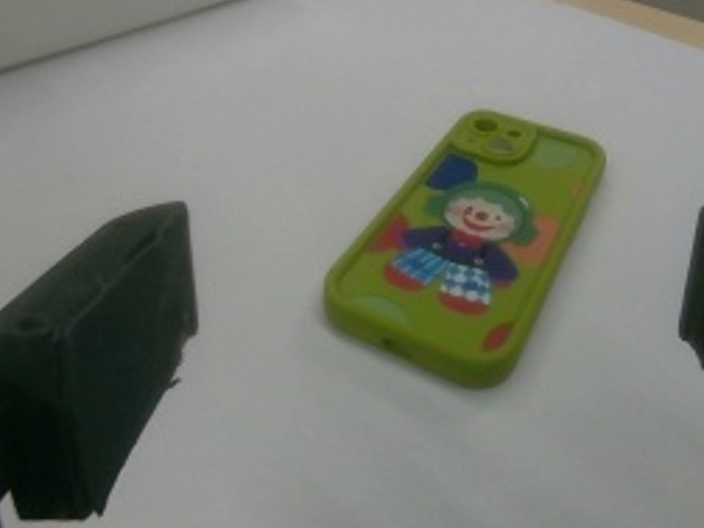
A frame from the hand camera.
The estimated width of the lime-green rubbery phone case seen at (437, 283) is 7 centimetres.
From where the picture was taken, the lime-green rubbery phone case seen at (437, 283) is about 23 centimetres away.
